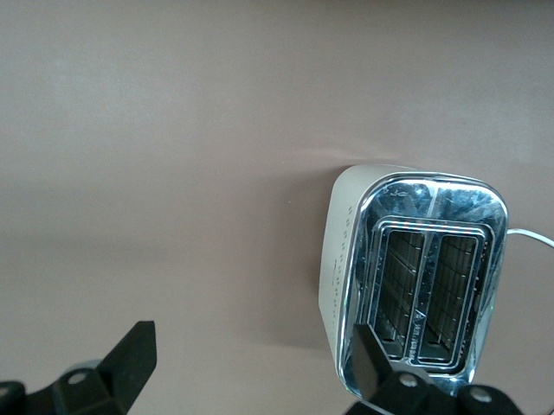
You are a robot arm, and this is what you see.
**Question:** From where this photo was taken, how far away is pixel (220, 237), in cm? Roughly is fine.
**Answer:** ~51cm.

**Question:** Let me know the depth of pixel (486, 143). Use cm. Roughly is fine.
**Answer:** ~49cm.

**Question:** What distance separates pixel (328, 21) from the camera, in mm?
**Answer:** ~452mm.

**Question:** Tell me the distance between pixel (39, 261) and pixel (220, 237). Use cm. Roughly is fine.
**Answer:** ~28cm.

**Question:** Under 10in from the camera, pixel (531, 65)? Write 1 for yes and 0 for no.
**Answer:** 0

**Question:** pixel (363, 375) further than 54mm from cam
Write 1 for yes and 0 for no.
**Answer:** 1

